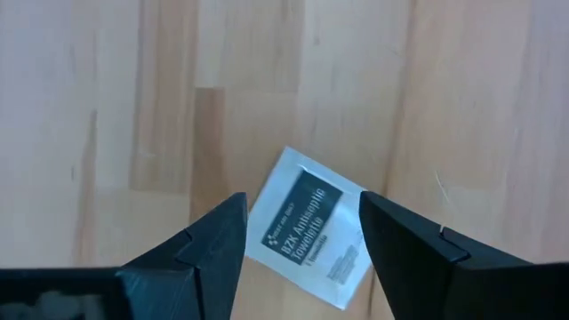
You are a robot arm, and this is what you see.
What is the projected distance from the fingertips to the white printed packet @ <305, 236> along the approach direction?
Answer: 0.008 m
